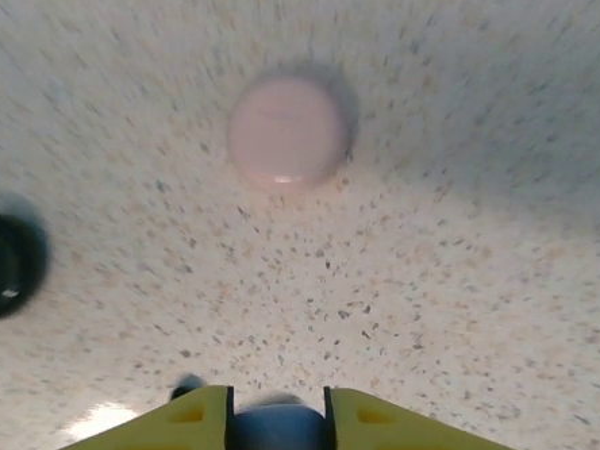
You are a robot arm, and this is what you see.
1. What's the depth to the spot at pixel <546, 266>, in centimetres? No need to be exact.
approx. 21 cm
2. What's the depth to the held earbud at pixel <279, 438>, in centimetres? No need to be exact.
approx. 8 cm
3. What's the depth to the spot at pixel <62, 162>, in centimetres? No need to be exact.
approx. 24 cm
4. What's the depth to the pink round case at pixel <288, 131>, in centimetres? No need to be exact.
approx. 21 cm
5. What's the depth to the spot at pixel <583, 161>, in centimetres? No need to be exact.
approx. 21 cm
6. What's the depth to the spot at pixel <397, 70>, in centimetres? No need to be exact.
approx. 22 cm
